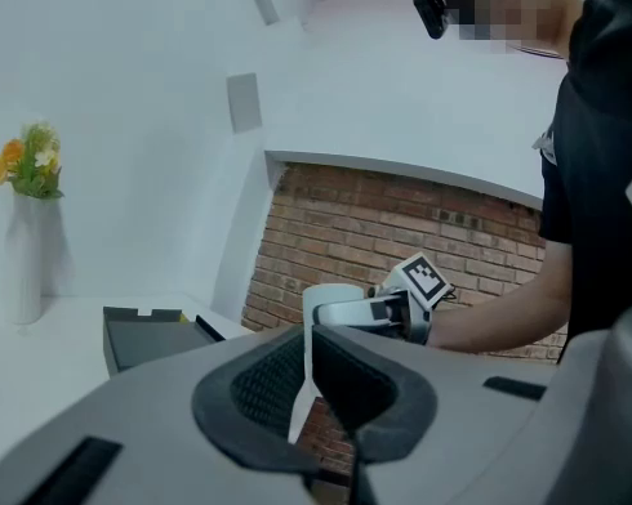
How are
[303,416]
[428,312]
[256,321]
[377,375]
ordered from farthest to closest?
[256,321] → [303,416] → [428,312] → [377,375]

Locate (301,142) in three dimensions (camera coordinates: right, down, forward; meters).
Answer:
(-0.054, -0.418, 0.668)

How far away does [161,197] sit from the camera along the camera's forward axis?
0.492 m

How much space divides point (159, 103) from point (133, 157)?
179mm

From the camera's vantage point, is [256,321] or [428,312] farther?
[256,321]

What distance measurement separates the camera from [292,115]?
2.260ft

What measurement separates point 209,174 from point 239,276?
1.367 ft

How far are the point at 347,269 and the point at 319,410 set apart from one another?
596 mm

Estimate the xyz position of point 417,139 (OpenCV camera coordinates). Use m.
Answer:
(0.358, -0.387, 0.573)

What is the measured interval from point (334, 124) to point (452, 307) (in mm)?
812

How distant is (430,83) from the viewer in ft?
1.873

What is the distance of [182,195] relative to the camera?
563mm

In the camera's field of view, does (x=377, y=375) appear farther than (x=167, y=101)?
No

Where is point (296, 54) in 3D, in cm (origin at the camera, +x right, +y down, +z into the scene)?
(-9.4, -101.4, 71.2)

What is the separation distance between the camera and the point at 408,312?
0.664 ft

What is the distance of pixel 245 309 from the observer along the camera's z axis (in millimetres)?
803

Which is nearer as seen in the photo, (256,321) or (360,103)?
(360,103)

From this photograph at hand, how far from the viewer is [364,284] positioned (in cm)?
71.3

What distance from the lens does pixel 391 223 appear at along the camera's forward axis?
28.02 inches

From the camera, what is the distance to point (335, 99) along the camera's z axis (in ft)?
2.142

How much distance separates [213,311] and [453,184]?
989mm

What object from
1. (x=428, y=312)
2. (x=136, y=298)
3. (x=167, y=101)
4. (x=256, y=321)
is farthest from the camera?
(x=256, y=321)

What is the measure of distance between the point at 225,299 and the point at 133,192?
0.481m
